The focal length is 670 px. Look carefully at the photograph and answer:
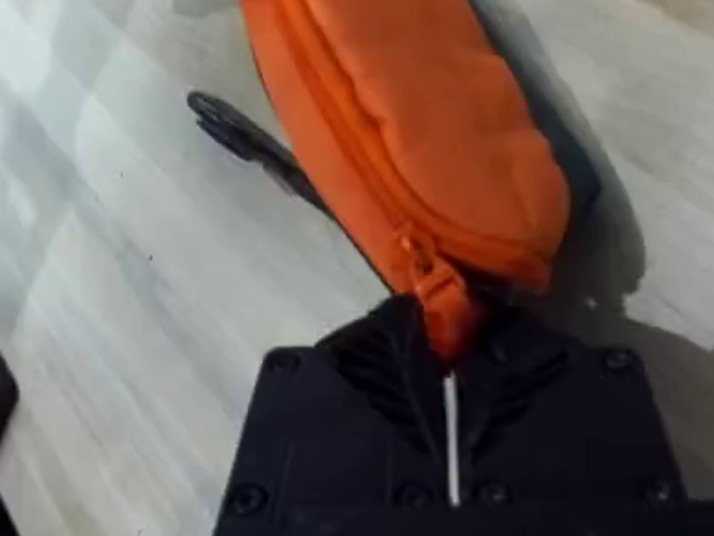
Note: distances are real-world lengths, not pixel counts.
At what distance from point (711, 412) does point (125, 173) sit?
343 mm

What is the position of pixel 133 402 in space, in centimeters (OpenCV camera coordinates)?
(-12.4, 7.6, 39.9)

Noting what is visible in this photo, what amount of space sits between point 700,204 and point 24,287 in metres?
0.440

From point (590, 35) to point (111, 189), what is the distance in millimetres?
304

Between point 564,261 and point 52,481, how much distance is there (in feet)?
1.214

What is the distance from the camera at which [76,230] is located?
0.448m

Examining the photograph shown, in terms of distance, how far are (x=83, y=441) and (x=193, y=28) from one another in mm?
253

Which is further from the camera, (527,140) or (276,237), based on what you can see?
(276,237)

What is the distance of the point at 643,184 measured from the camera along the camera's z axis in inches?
8.35

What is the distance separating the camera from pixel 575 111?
9.00 inches

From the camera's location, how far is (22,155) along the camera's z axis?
0.500 metres

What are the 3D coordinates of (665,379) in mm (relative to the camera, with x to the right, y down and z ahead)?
(99, 36, 206)

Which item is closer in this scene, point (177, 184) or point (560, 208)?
point (560, 208)

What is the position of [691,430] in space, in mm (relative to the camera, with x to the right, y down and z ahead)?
(105, 51, 200)

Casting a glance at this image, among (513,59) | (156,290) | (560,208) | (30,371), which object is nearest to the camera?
(560,208)

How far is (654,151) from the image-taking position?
0.210 m

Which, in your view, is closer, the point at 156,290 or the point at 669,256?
the point at 669,256

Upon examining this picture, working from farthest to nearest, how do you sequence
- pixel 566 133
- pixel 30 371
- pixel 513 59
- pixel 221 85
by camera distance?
pixel 30 371 > pixel 221 85 > pixel 513 59 > pixel 566 133

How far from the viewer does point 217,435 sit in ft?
1.147

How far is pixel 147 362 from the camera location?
0.392m

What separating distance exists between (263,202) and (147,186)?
9.8 centimetres

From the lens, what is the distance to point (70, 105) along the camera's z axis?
461 mm

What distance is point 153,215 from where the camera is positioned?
0.395 m
